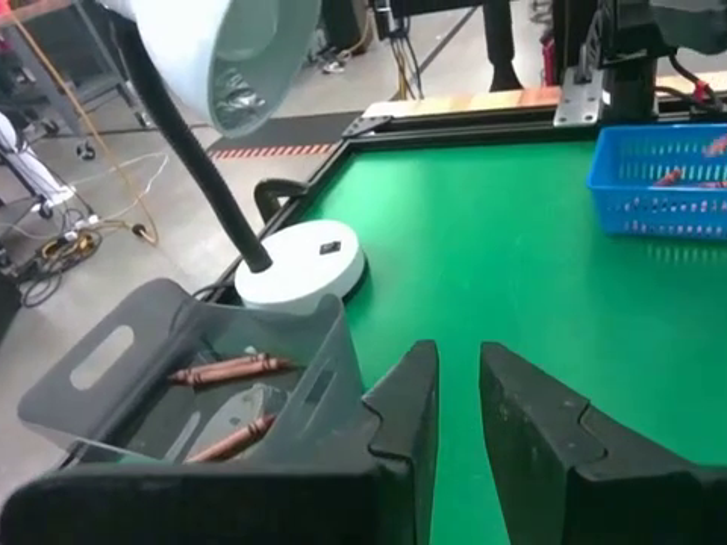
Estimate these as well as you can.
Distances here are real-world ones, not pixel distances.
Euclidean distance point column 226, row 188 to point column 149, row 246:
233cm
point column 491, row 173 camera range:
56cm
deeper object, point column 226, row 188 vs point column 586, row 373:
point column 226, row 188
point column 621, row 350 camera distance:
33cm
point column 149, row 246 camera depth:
257cm
